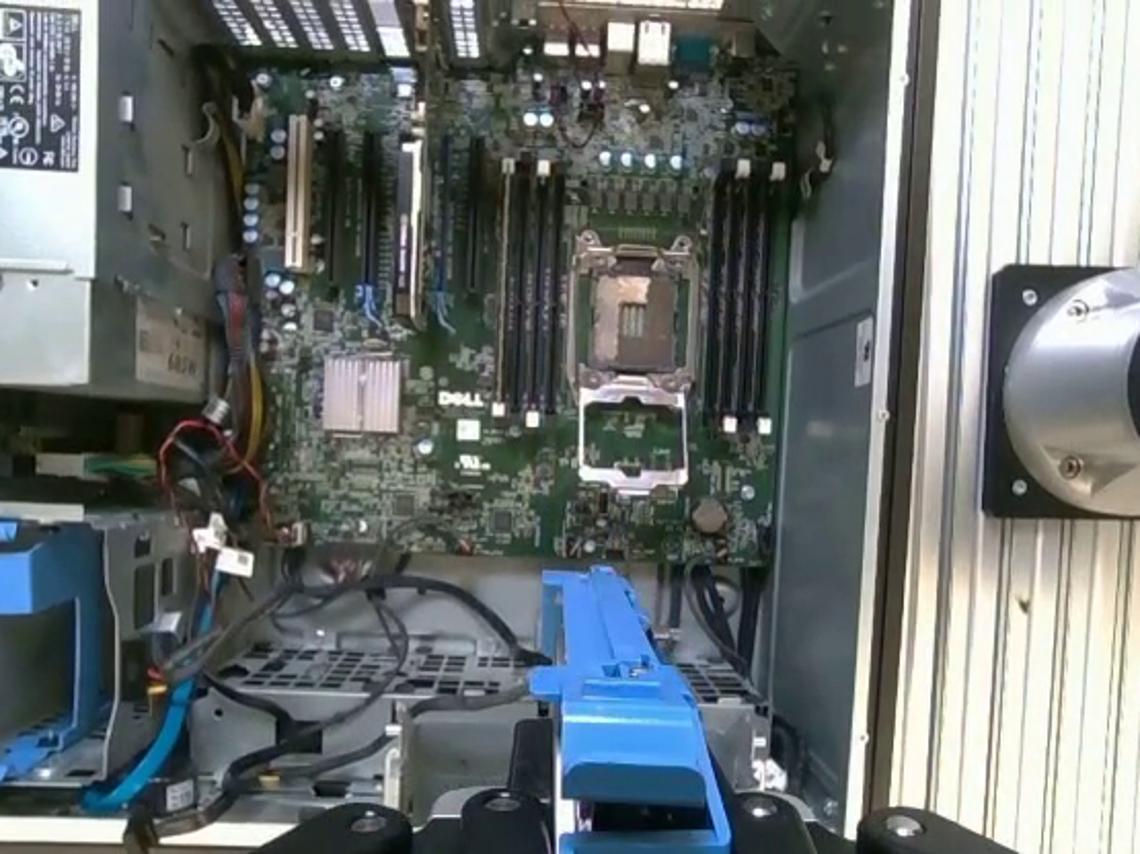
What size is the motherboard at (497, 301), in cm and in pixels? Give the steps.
Real size ≈ 31.2 cm
Edges: (259, 295), (783, 309)
Size in pixels = √((783 - 259)² + (309 - 295)²) = 524 px
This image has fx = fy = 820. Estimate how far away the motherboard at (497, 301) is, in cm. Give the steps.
Depth = focal length · real size / size in pixels = 820 · 31.2 / 524 = 48.8 cm
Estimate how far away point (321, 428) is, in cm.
48.7
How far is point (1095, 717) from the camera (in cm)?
54.2
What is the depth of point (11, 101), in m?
0.327
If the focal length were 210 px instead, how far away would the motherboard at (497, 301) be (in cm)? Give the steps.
Depth = focal length · real size / size in pixels = 210 · 31.2 / 524 = 12.5 cm
